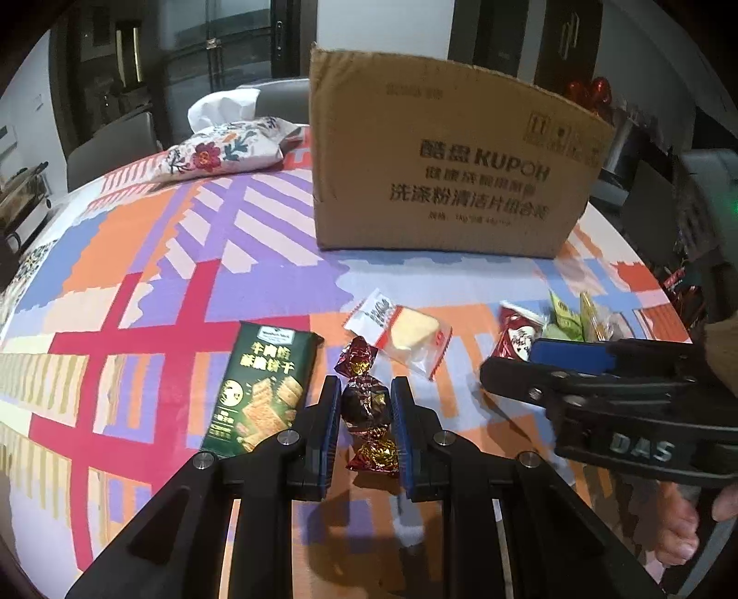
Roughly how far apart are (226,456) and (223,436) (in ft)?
0.034

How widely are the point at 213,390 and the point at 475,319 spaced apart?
6.86 inches

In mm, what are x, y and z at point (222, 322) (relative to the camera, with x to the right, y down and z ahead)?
(-96, 6, 174)

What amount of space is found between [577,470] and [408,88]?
0.247 meters

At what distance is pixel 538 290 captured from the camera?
0.209m

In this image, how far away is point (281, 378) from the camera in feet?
0.460

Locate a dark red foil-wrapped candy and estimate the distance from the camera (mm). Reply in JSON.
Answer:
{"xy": [366, 405], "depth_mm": 115}

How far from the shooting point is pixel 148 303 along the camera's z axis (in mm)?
180

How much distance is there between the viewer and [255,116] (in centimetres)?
30.8

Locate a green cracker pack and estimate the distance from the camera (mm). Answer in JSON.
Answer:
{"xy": [260, 392], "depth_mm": 135}

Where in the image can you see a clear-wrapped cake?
(401, 331)

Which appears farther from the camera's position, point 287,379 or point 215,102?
point 215,102

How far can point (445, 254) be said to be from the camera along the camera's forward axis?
22.8cm

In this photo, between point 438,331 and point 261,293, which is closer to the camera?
point 438,331

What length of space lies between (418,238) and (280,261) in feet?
0.358

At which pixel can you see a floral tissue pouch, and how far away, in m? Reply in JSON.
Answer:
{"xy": [222, 148], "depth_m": 0.286}

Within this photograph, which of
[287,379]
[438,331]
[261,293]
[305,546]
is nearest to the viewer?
[305,546]

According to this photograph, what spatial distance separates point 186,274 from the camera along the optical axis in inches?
7.89

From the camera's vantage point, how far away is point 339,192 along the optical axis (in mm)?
177

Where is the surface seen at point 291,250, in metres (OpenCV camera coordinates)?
(-0.060, -0.050, 0.220)

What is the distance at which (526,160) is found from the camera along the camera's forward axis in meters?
0.154
